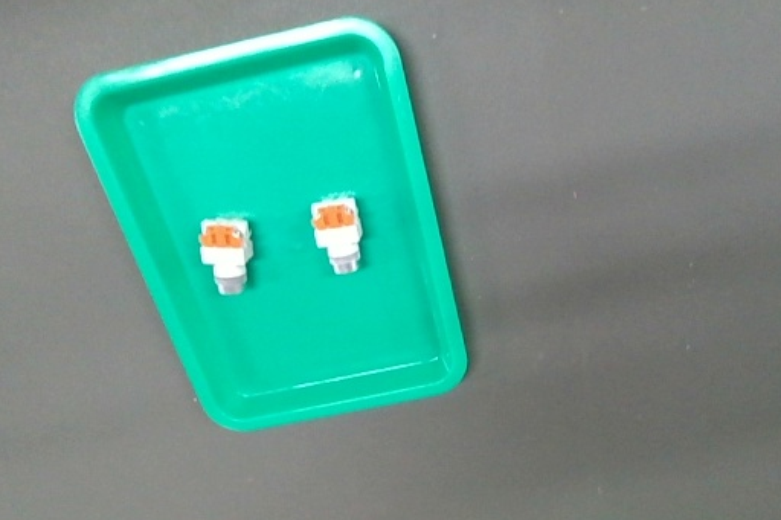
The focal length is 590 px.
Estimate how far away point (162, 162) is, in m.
0.506
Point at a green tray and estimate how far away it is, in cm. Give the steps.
Location: (266, 125)
Edge pixels: (228, 46), (314, 417)
Size in pixels = sqrt((314 - 228)**2 + (417 - 46)**2) = 381 px
True size ~ 33.2 cm
Distance from the camera = focal length * true size / size in pixels = 590 * 33.2 / 381 = 51.4 cm
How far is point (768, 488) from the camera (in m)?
0.667
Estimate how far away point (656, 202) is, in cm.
52.8
